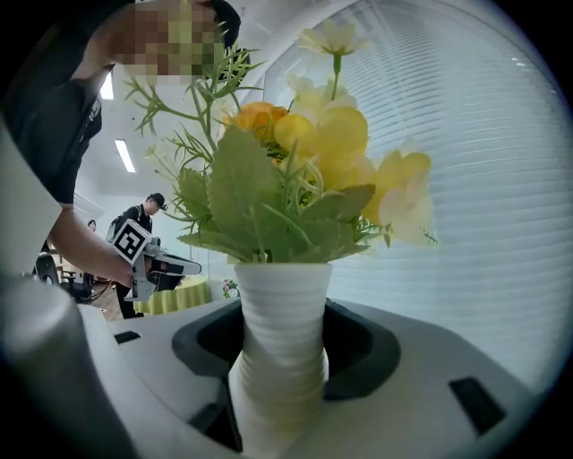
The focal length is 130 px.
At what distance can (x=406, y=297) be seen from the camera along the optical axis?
19.0 cm

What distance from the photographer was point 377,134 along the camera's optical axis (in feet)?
0.761

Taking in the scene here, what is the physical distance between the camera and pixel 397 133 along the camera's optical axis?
200 mm

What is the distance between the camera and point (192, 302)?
1.028 m

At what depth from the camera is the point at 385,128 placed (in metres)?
0.217

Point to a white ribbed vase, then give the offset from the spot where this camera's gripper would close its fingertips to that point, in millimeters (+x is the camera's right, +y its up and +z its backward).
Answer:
(280,349), offset (3, -25, 36)
